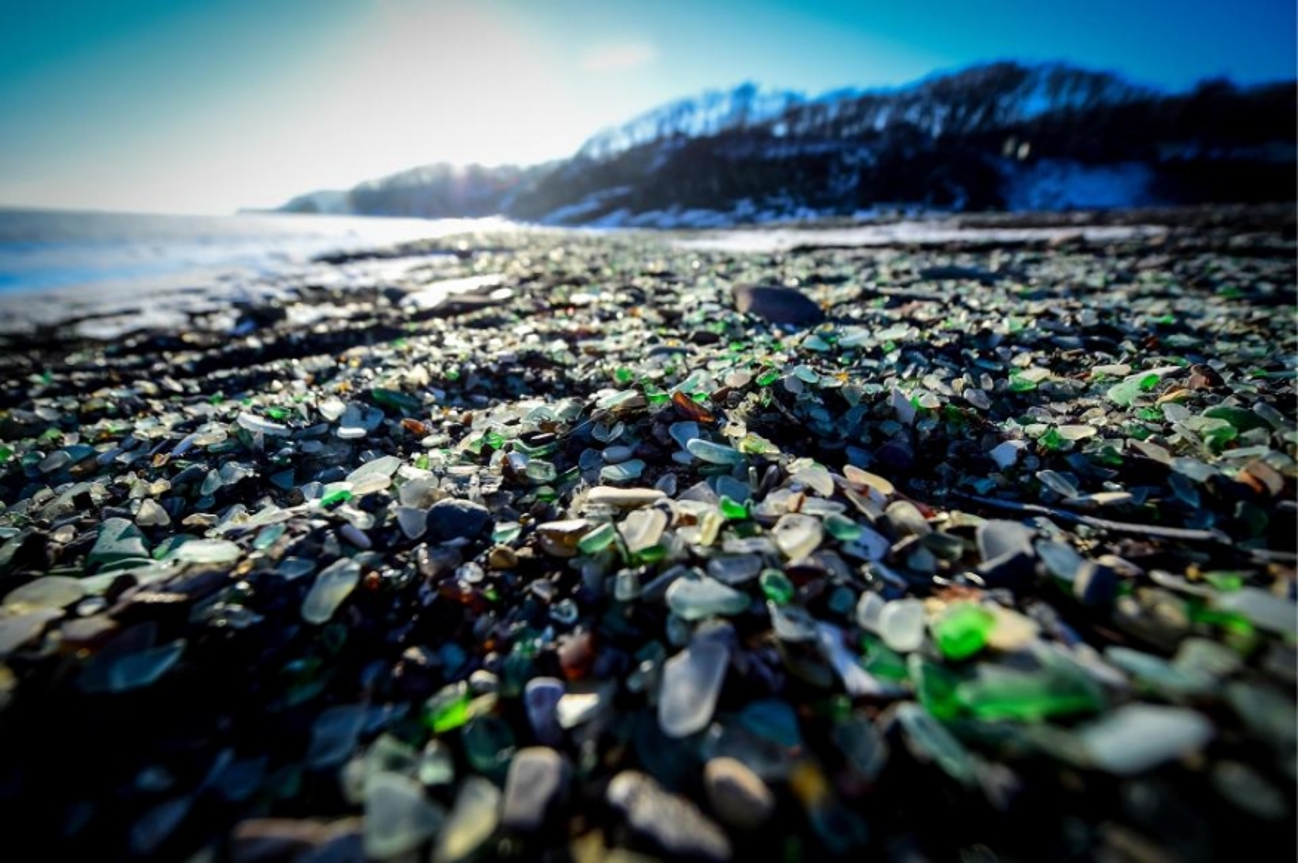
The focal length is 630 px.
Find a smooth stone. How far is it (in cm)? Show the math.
Pixel: (1144, 737)
Opposite edges: (1083, 746), (1211, 725)
Span in the image = √((1211 − 1083)² + (746 − 725)²) = 130 px
Physical span ≈ 2.7 cm
Depth = focal length × physical span ÷ span in the image = 630 × 2.7 ÷ 130 = 13.1 cm
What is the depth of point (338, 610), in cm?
16.1
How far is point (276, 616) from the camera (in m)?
0.159
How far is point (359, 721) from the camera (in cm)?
14.9
